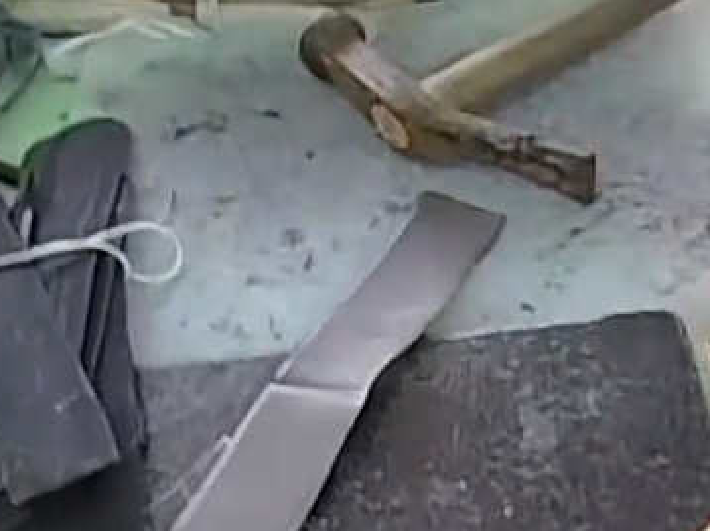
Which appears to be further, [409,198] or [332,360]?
[409,198]

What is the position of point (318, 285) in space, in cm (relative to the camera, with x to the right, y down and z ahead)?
(-1.3, 0.7, 42.5)

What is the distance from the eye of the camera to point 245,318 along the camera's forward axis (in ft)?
1.38

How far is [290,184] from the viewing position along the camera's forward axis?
1.532ft

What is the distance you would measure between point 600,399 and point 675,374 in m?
0.03

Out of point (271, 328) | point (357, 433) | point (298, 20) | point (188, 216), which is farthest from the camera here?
point (298, 20)

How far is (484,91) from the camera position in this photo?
1.524 ft

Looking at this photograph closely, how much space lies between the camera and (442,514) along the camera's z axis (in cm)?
35.0

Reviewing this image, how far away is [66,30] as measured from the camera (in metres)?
0.57

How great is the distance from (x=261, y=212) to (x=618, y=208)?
0.14 meters

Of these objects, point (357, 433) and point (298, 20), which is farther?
point (298, 20)

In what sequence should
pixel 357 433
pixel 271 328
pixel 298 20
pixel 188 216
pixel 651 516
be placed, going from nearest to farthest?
1. pixel 651 516
2. pixel 357 433
3. pixel 271 328
4. pixel 188 216
5. pixel 298 20

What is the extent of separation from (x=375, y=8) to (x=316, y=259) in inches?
6.41

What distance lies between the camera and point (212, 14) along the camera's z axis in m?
0.54

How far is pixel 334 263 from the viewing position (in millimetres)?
432

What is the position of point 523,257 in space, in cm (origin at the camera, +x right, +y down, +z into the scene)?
(6.0, -0.3, 42.0)

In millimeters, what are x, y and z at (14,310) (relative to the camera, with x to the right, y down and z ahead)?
(-118, 16, 418)

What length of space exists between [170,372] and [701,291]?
184mm

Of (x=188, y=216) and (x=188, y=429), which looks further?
(x=188, y=216)

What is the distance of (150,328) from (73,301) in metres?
0.03

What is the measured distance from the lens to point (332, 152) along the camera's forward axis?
47.5 cm

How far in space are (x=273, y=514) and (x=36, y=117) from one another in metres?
0.28

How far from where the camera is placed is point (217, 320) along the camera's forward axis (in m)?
0.42
